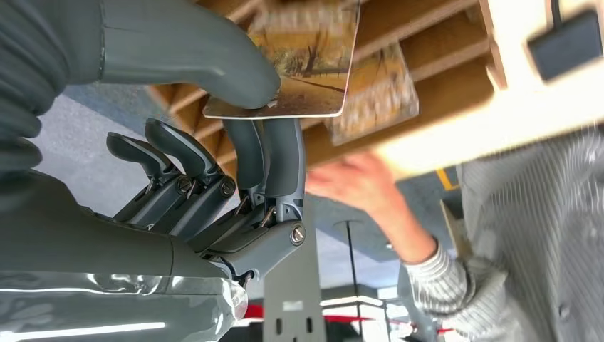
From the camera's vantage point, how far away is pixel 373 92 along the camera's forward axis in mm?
211

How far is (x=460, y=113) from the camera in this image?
7.95 inches

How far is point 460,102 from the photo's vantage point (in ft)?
0.671

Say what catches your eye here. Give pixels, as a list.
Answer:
- card (299, 60)

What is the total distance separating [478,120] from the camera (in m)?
0.361

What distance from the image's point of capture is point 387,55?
0.707ft
